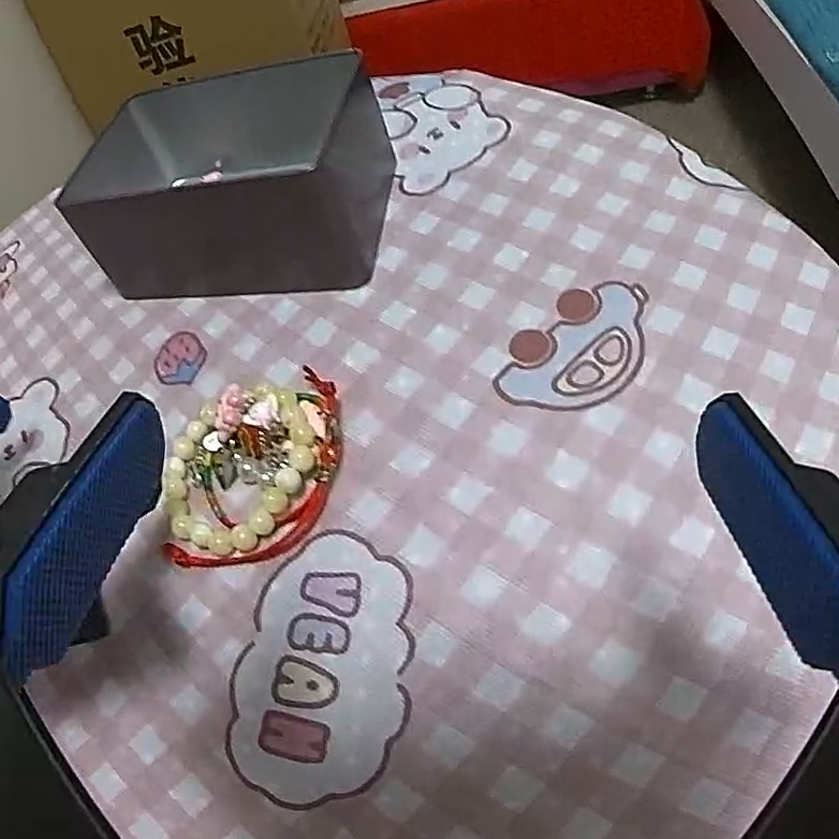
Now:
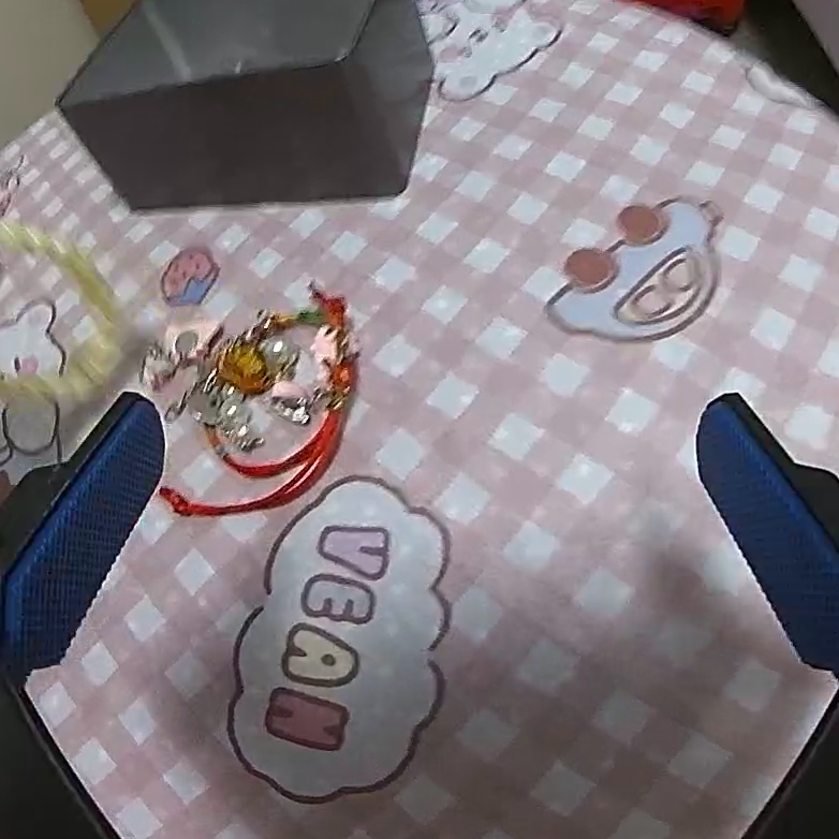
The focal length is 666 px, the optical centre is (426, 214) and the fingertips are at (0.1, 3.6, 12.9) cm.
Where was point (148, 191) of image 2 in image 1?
[140, 281]
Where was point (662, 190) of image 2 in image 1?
[597, 274]
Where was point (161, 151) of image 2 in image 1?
[151, 246]
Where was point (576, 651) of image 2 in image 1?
[523, 673]
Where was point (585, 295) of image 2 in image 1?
[527, 371]
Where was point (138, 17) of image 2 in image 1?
[127, 119]
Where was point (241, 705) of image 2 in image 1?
[238, 728]
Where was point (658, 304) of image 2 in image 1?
[591, 376]
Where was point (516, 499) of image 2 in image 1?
[468, 546]
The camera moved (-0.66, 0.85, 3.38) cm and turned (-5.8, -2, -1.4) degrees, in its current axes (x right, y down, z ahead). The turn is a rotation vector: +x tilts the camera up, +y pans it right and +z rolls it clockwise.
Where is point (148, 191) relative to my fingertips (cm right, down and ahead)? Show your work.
In image 1: (140, 281)
Lens distortion: too large to triangulate
Depth by eye ≈ 28.4 cm
Right of the camera ≈ -12.6 cm
Down from the camera ≈ -1.1 cm
From the fingertips = (right, down, depth) - fingertips = (-12.6, -1.1, 28.4) - (0.1, 3.6, 12.9) = (-12.7, -4.7, 15.5) cm
Between the fingers? no
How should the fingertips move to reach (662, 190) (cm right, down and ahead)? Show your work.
In image 1: (597, 274)
Lens distortion: too large to triangulate
Depth by eye ≈ 23.3 cm
Right of the camera ≈ 8.6 cm
Down from the camera ≈ -0.9 cm
From the fingertips = (right, down, depth) - fingertips = (8.6, -0.9, 23.3) - (0.1, 3.6, 12.9) = (8.5, -4.5, 10.4) cm
Between the fingers? no
